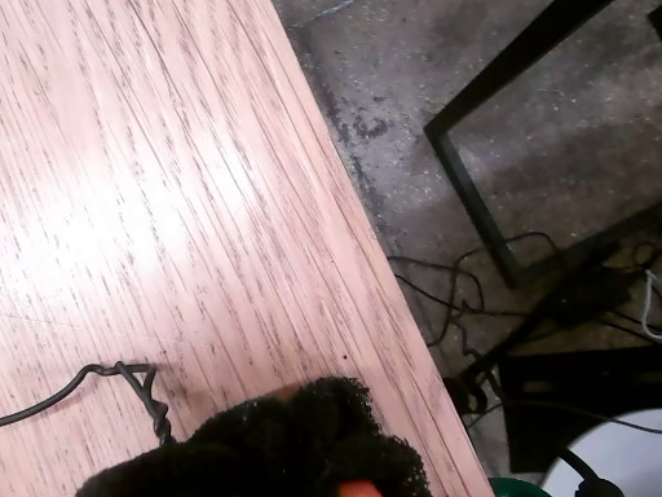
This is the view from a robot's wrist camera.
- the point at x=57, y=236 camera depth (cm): 7.5
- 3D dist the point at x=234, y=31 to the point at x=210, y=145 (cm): 2.0
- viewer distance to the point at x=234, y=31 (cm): 7.6
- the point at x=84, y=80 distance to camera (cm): 7.5
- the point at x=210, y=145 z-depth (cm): 7.7
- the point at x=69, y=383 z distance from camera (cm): 7.4
